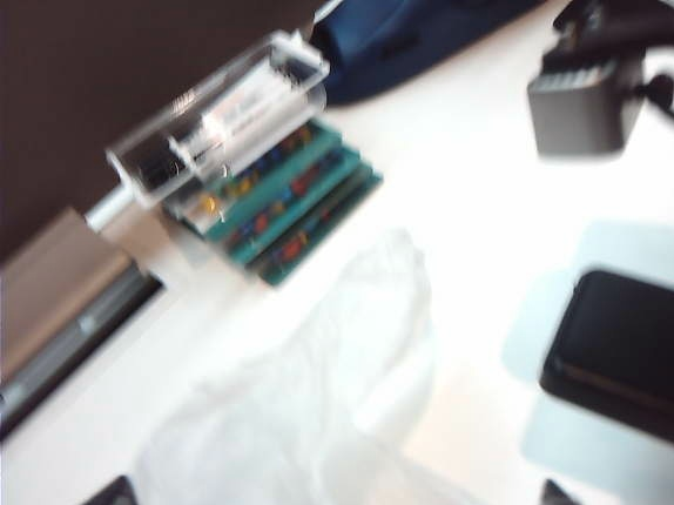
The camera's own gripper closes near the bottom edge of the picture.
How far is the bag at (341, 470) from my fingertips in mm?
212
Tell me how far the end effector's fingertips are from the power bank at (640, 352). (Unit: mm)
129
